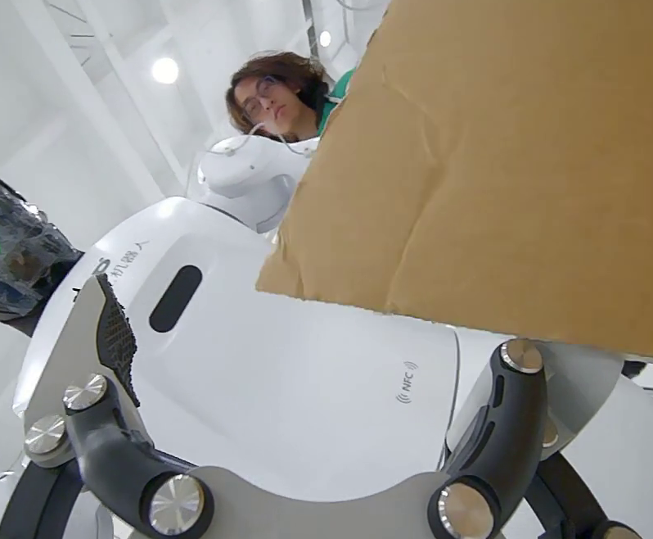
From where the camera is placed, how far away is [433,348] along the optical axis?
0.36 m

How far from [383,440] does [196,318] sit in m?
0.19

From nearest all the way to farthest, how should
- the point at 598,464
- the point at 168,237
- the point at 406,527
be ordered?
the point at 406,527, the point at 598,464, the point at 168,237

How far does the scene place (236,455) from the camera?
34.3cm

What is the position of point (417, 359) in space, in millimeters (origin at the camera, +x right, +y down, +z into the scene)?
(78, 82, 358)

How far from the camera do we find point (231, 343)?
35.7 centimetres

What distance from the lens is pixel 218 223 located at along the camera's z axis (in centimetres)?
41.1

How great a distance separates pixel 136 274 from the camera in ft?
1.19

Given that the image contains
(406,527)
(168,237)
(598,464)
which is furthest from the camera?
(168,237)

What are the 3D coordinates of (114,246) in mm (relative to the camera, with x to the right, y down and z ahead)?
(-214, -22, 391)

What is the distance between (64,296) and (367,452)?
1.041 feet

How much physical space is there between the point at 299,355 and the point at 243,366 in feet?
0.16

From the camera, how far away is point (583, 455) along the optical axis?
0.30 m

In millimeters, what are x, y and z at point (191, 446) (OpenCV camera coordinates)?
(-116, 148, 337)

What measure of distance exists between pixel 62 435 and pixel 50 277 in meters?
0.47

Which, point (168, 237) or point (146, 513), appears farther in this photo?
point (168, 237)

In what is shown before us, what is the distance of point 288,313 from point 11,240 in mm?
339

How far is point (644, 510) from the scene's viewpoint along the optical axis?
286 mm

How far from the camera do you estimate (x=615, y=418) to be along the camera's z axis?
0.32m

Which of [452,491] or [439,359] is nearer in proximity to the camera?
[452,491]

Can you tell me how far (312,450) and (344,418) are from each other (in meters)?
0.04

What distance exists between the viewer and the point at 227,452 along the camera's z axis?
0.34 m

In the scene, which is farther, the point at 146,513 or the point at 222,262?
the point at 222,262
